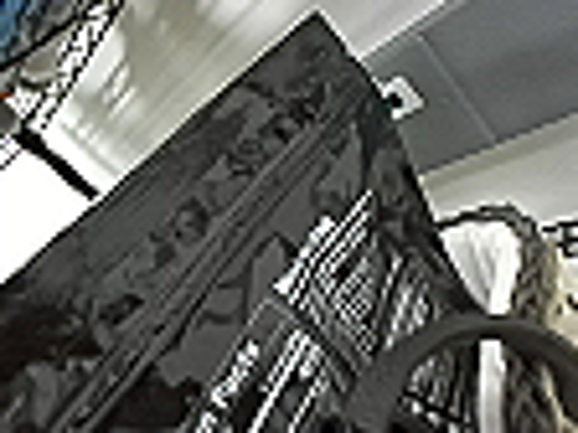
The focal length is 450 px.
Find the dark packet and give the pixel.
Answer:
[245, 270]

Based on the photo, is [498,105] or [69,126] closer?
[498,105]

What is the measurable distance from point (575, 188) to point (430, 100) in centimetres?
17.3

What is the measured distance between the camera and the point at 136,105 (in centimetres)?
61.9

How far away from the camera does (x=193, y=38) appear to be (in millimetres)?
498

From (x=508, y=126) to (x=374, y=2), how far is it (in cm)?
15.2

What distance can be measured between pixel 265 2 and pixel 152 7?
0.495 feet

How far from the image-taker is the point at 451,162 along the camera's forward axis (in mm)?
426

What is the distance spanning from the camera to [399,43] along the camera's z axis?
0.375 meters

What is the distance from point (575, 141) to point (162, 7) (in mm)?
432

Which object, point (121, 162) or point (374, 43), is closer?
point (374, 43)

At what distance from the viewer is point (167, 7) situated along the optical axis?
48.6cm

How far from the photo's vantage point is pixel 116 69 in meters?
0.588

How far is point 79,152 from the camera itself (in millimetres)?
765

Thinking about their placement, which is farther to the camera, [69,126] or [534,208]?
[69,126]

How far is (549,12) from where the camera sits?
0.309 metres

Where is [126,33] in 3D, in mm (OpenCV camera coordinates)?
(-195, -220, 537)

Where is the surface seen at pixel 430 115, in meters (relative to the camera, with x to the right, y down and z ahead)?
(0.125, -0.089, 0.401)
